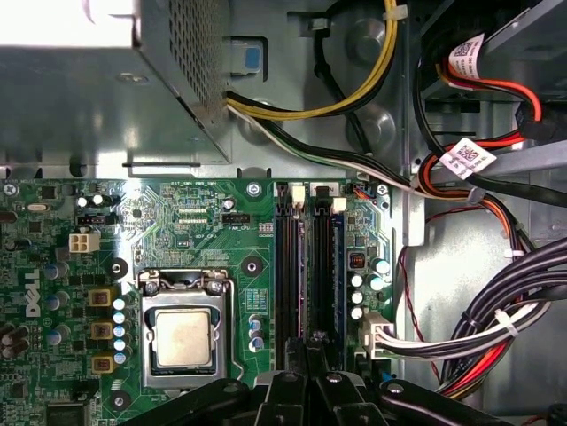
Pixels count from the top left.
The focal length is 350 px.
depth of the spot at pixel (174,43) (centimeters): 7.8
range delta the spot at pixel (158,342) minus the spot at pixel (500,293) (centimeters): 3.7
the spot at pixel (217,160) / the spot at pixel (181,325) distance (centimeters): 9.2
camera range to the spot at pixel (493,373) (centimeters): 22.7
sensor-to-spot at pixel (217,160) distance (centimeters): 18.9
distance from the spot at pixel (174,43) to the spot at pixel (493,373) (centimeters): 26.2
3D distance between the spot at pixel (158,342) and the spot at pixel (500,293) (centimeters): 17.3
the spot at pixel (181,325) z distance from camera (centimeters): 19.2
